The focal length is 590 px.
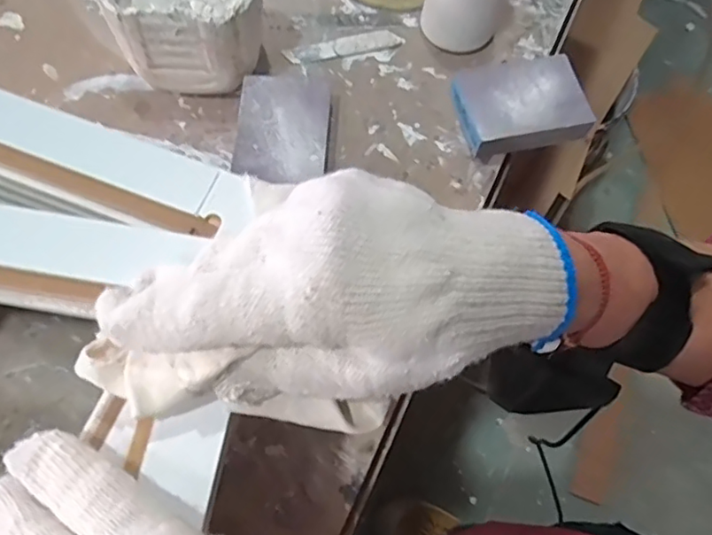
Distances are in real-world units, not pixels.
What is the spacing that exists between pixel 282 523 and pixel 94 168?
9.33 inches

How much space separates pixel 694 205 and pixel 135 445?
1.586 meters

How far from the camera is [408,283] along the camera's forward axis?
187mm

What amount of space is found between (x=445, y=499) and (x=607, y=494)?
315 mm

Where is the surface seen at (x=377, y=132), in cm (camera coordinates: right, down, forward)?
(1.8, -11.0, 48.0)

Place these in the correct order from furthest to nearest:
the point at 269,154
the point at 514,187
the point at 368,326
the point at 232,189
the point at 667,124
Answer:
the point at 667,124 → the point at 514,187 → the point at 269,154 → the point at 232,189 → the point at 368,326

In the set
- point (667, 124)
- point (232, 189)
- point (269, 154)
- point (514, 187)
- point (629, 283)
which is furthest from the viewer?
point (667, 124)

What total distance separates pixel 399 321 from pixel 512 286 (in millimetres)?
45

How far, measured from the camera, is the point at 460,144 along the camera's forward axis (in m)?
0.480

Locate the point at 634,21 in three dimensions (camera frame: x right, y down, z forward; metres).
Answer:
(0.505, -0.446, 1.065)

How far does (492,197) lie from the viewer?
0.478 meters

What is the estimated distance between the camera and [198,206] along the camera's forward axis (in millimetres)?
272

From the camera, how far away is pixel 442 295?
0.192 m

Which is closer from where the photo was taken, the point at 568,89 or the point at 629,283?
the point at 629,283

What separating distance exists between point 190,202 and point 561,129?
0.308 m

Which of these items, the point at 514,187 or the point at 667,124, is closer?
the point at 514,187

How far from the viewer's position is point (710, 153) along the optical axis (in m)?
1.498

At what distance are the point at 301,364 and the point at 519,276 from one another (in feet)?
0.267

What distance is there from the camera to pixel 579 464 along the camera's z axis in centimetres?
112.0

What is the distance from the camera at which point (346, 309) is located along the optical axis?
0.594ft

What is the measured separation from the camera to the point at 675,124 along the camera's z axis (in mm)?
1500

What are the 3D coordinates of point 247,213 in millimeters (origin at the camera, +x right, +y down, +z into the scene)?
(-50, -25, 269)
